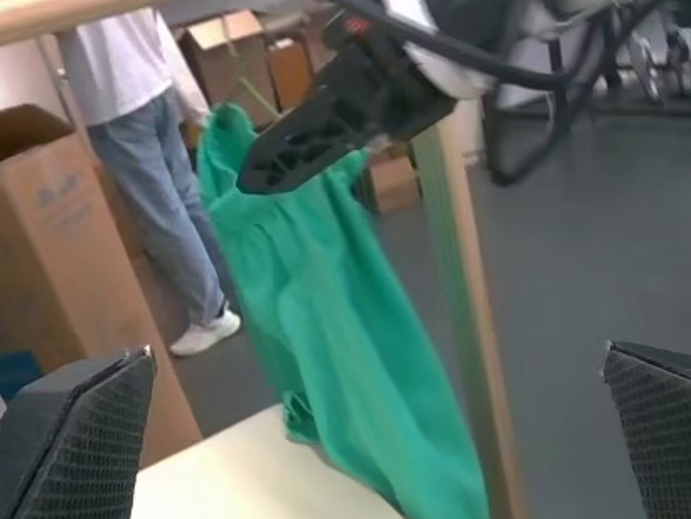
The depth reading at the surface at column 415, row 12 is 25.5 cm.
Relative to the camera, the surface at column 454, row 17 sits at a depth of 25.0 cm.
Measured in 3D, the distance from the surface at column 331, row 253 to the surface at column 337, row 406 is 9.8 cm.
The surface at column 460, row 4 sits 24.7 cm from the camera.
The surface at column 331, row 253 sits 39.3 cm from the camera.
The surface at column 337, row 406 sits 41.4 cm from the camera.
